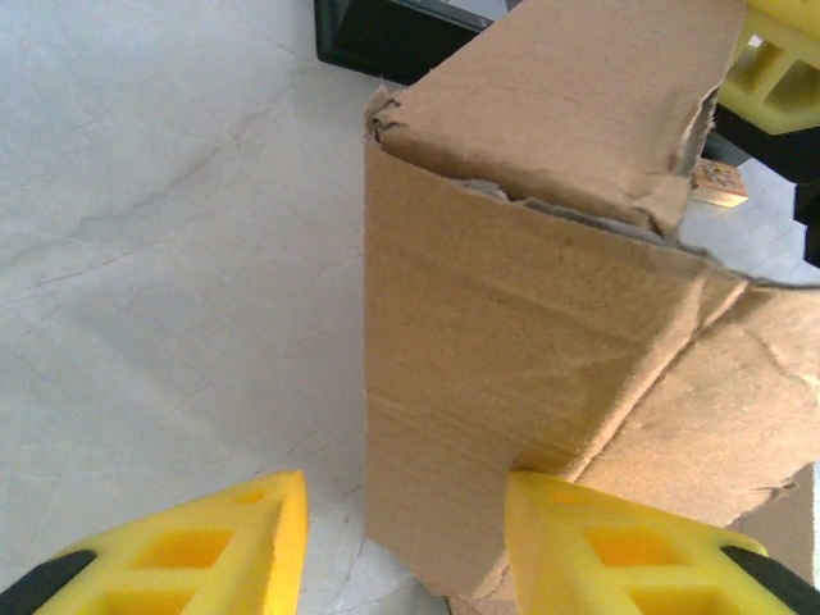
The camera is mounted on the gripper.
* **left/right shift for the paper box at <538, 333>:** 1.8 centimeters right
* **the checkered board at <385, 32> horizontal offset from tool tip:** 0.9 centimeters left
* **the checkered board at <385, 32> distance along gripper axis:** 21.5 centimeters
* **required vertical end effector shift to the paper box at <538, 333>, wrist frame:** 4.0 centimeters up
